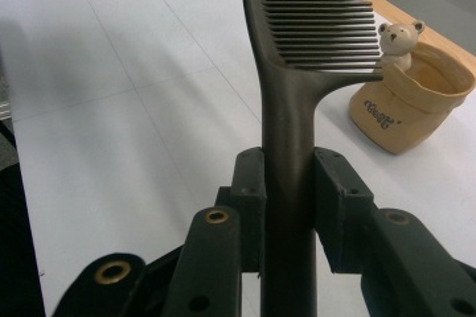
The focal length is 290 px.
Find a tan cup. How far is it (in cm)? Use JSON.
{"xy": [401, 106], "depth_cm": 24.1}
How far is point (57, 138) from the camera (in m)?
0.248
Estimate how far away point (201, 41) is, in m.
0.358
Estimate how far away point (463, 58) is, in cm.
44.5
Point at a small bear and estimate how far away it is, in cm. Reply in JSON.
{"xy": [398, 35], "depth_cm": 22.1}
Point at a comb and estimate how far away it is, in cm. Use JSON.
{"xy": [314, 36], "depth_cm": 9.0}
